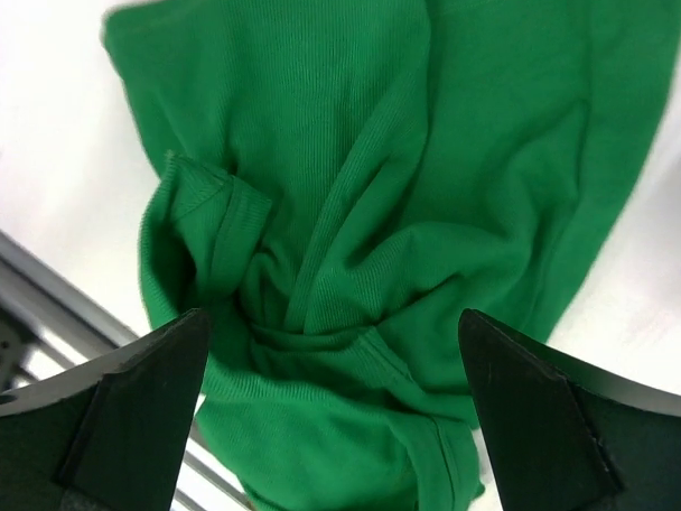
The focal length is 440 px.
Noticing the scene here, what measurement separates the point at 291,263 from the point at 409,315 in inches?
2.61

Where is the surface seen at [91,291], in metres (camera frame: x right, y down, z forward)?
(-0.162, 0.024, 0.282)

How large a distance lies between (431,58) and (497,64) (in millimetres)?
31

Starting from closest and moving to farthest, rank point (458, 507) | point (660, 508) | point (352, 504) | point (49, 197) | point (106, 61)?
1. point (660, 508)
2. point (458, 507)
3. point (352, 504)
4. point (106, 61)
5. point (49, 197)

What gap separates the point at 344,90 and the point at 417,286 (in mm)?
102

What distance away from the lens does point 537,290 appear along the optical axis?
21.0 centimetres

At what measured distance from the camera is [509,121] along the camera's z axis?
0.21 metres

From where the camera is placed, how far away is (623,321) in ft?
0.71

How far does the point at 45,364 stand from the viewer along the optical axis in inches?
11.82

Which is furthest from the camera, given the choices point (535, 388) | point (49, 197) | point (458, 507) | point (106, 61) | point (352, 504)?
point (49, 197)

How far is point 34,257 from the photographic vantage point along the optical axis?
0.29 meters

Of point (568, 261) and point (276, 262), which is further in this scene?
point (276, 262)

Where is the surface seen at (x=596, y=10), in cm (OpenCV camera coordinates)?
(11.1, -10.6, 19.1)

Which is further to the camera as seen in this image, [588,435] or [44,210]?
[44,210]

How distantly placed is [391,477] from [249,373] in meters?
0.09

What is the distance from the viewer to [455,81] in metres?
0.21

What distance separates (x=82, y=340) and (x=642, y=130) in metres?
0.34

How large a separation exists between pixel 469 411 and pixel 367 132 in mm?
144

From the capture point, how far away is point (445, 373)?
214mm

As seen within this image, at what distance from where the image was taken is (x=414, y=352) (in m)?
0.21

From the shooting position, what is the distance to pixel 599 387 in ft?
0.27

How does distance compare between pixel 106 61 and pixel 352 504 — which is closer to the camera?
pixel 352 504

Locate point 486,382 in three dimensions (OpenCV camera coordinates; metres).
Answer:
(0.042, 0.036, 0.124)
